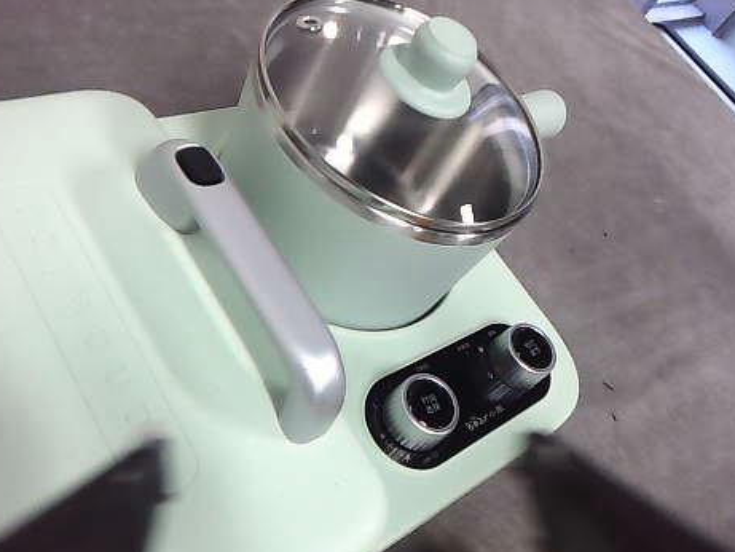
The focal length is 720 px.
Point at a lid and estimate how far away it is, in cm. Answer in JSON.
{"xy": [386, 101], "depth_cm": 33.4}
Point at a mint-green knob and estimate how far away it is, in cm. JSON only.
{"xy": [428, 69], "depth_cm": 32.8}
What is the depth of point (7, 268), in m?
0.287
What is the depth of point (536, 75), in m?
0.730
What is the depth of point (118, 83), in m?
0.491
